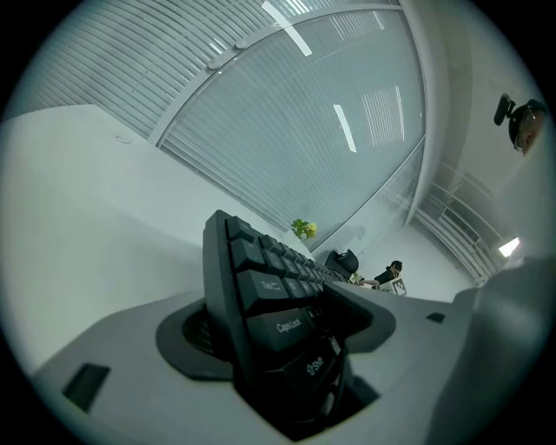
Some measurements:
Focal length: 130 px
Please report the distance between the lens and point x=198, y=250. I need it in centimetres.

Roughly 21.3 centimetres from the viewpoint.

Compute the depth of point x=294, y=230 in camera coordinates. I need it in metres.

0.606 metres, roughly.

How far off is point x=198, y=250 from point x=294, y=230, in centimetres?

That's roughly 45.0 centimetres.

